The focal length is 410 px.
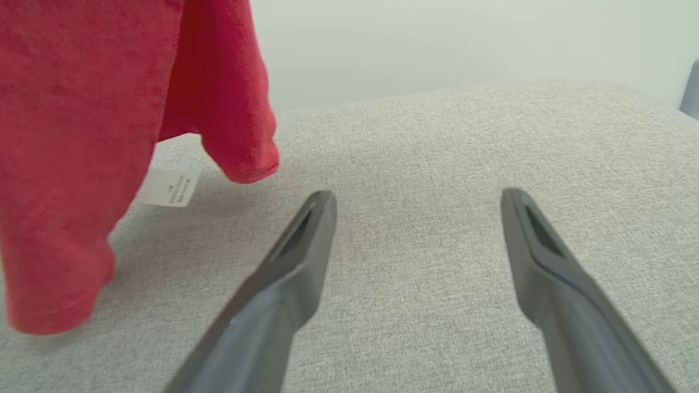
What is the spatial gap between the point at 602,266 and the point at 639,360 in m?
0.203

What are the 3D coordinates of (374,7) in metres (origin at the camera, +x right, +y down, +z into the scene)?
(0.044, -0.331, 0.702)

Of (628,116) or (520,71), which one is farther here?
(520,71)

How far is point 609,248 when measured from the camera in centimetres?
24.0

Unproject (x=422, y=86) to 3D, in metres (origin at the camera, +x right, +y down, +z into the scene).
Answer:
(0.143, -0.214, 0.785)

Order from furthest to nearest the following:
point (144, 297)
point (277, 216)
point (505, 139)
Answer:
point (505, 139), point (277, 216), point (144, 297)

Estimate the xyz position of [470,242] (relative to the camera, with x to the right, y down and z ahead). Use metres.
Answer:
(0.078, 0.030, 0.261)

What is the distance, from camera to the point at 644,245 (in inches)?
9.38

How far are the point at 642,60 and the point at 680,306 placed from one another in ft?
2.569

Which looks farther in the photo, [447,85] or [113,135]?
[447,85]

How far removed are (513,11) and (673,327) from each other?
668 millimetres

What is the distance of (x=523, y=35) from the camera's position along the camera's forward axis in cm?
73.3

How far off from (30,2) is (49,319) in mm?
153

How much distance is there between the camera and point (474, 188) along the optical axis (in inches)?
11.89

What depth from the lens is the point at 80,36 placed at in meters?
0.190

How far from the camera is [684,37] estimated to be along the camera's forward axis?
73.6cm

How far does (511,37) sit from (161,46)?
0.702 metres

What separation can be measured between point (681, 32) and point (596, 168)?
71.1 cm

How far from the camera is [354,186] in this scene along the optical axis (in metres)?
0.325

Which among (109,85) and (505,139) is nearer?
(109,85)

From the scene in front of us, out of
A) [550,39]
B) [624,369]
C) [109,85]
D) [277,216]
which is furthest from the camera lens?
[550,39]

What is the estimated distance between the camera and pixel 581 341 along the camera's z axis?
2.55 inches

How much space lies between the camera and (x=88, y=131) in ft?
0.687
